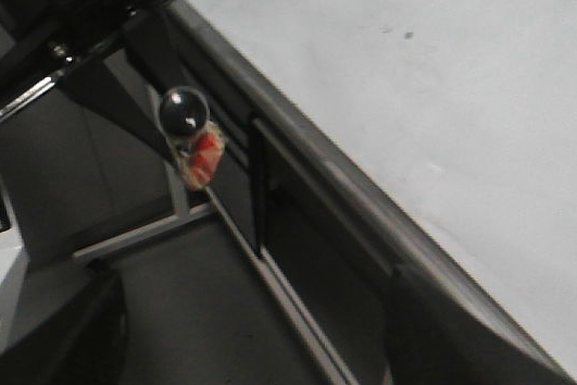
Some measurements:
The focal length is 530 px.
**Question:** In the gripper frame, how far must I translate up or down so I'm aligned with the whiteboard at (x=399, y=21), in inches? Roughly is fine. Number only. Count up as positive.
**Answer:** 1

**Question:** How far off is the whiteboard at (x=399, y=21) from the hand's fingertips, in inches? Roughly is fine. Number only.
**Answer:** 13

